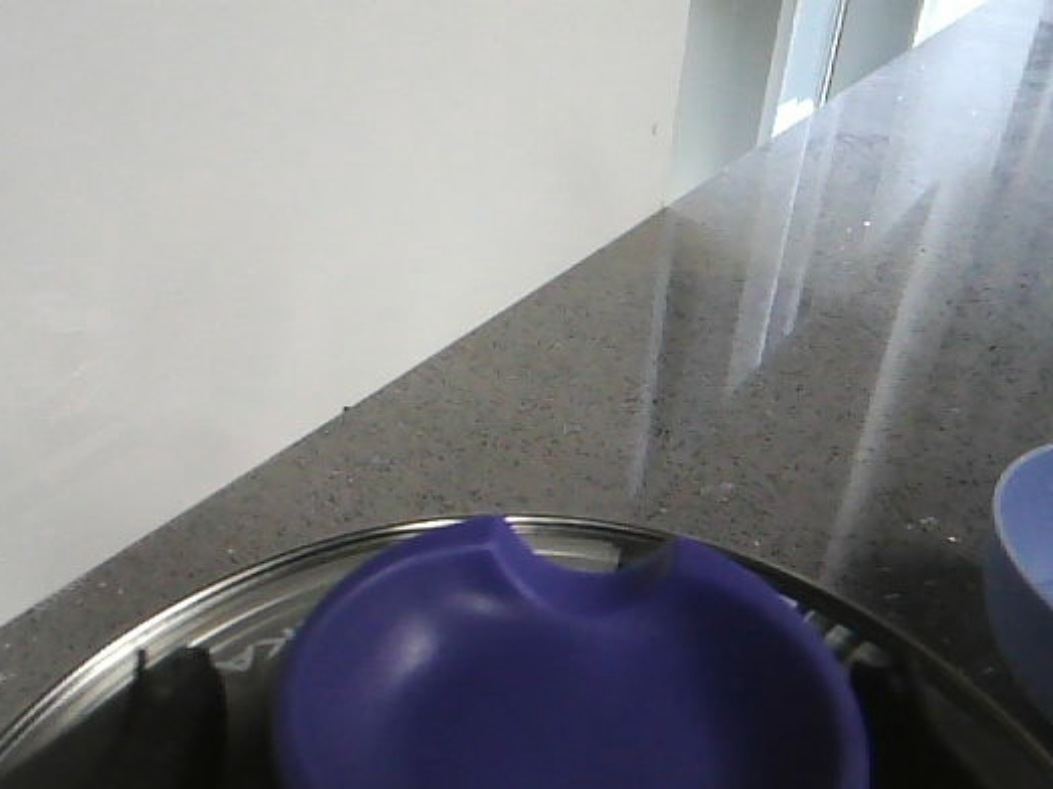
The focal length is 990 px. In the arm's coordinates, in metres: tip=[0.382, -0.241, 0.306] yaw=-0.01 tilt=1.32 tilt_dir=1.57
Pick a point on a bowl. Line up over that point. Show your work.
Bowl: pixel (548, 763)
Where the gripper would land: (535, 725)
Error right in the picture ~ 0.001 m
Error up in the picture ~ -0.012 m
Picture right, in the arm's axes = (cos(yaw), sin(yaw)) = (cos(-0.01), sin(-0.01)) = (1.000, -0.010)
Picture up, in the arm's axes = (-sin(yaw), cos(yaw)) = (0.010, 1.000)
Move = error right * picture right + error up * picture up = 0.001 * (1.000, -0.010) + (-0.012) * (0.010, 1.000) = (0.001, -0.012) m
Goal = tip + move = (0.382, -0.241) + (0.001, -0.012) = (0.383, -0.253) m
Length of the move = sqrt(0.001**2 + (-0.012)**2) = 0.012 m
Lined up before the move (within 0.02 m)? 0.012 < 0.02, so yes
